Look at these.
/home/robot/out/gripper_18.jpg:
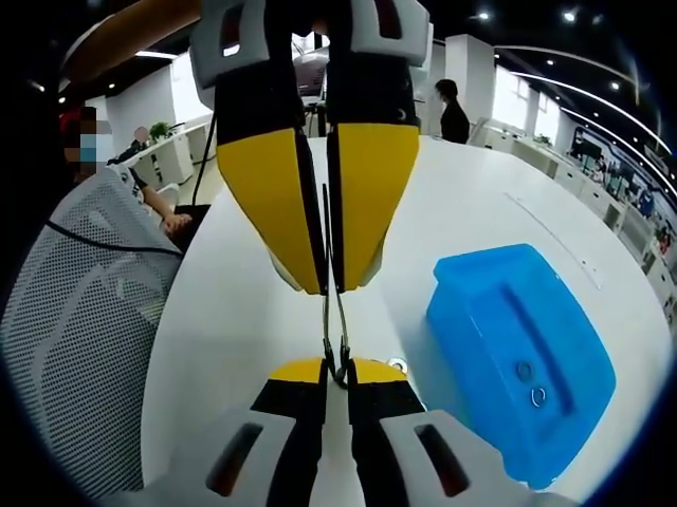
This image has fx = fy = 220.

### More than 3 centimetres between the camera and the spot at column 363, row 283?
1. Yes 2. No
1. Yes

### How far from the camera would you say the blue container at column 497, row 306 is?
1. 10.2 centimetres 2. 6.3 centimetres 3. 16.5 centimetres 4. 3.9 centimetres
3. 16.5 centimetres

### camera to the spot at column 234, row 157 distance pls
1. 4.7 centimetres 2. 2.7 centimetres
1. 4.7 centimetres

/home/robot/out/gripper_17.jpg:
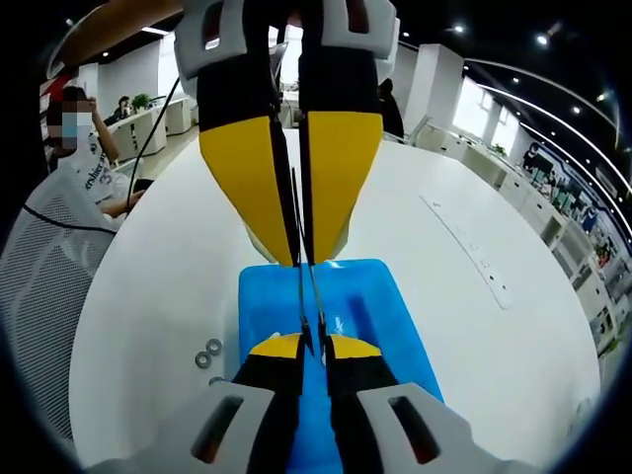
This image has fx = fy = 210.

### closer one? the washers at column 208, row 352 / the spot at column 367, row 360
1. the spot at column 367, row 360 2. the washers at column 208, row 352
1. the spot at column 367, row 360

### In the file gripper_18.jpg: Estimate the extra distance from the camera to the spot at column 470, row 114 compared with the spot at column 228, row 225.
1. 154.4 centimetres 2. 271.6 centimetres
2. 271.6 centimetres

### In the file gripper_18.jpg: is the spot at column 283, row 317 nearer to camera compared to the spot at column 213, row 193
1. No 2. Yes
2. Yes

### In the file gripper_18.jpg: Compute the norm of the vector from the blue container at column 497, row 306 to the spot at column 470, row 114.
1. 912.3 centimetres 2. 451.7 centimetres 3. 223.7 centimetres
2. 451.7 centimetres

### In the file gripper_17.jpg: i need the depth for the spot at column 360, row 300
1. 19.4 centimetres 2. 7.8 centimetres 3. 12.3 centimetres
1. 19.4 centimetres

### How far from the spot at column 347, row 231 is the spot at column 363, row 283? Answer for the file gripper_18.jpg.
1.7 centimetres

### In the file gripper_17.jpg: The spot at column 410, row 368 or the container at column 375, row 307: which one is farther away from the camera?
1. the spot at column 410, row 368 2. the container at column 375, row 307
2. the container at column 375, row 307

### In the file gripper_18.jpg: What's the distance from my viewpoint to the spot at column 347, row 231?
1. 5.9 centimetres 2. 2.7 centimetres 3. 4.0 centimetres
1. 5.9 centimetres

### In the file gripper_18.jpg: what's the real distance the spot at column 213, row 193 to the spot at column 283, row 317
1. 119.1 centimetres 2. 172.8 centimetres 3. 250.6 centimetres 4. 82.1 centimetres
3. 250.6 centimetres

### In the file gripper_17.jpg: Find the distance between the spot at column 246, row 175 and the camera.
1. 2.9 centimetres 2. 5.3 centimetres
2. 5.3 centimetres

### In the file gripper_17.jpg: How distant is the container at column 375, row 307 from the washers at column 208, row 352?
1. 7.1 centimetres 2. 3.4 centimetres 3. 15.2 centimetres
3. 15.2 centimetres

